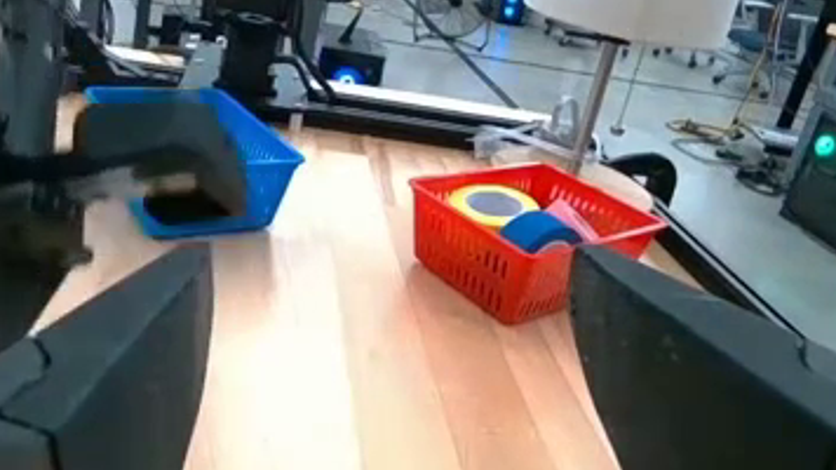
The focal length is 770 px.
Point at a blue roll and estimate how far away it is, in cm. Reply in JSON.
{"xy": [536, 231], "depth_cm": 46.2}
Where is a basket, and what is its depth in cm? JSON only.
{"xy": [510, 280], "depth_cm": 45.5}
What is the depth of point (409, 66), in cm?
398.2
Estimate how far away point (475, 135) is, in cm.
76.8
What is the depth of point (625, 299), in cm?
9.0
